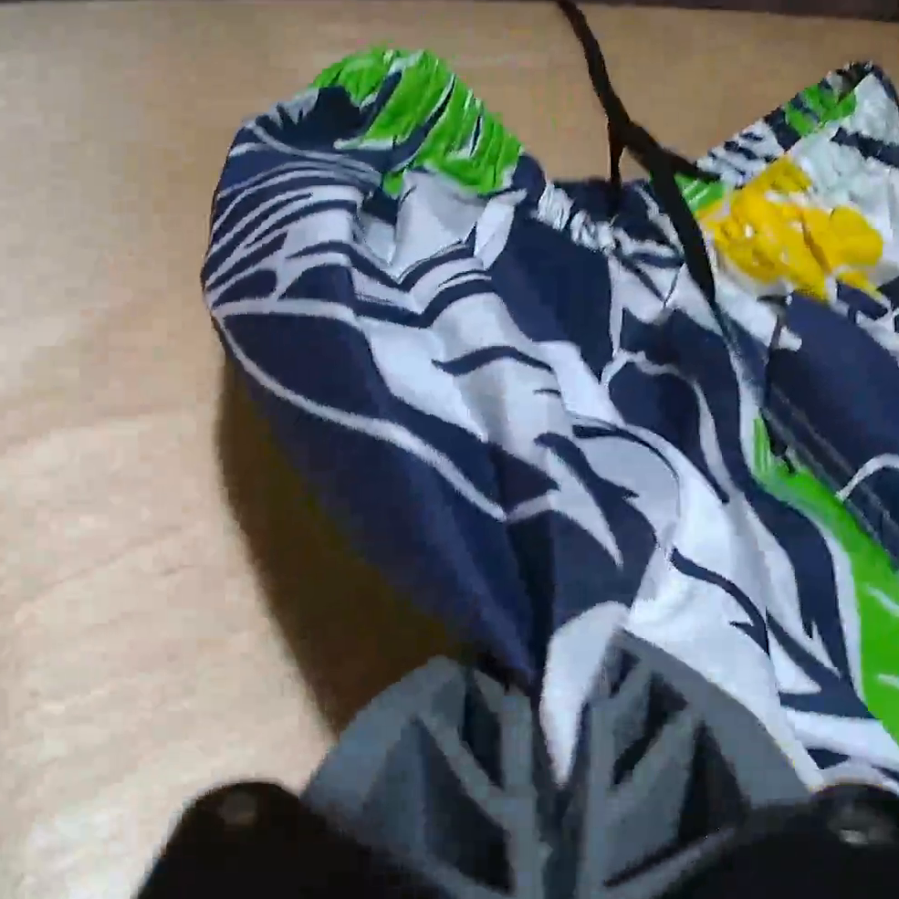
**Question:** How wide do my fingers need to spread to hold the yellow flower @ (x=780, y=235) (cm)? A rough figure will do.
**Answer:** 6 centimetres.

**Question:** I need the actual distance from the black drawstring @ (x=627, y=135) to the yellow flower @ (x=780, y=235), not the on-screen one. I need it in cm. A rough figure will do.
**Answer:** 8 centimetres.

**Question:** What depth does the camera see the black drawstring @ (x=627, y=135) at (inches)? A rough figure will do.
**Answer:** 14 inches.

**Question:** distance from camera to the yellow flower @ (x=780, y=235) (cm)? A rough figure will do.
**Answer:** 32 centimetres.

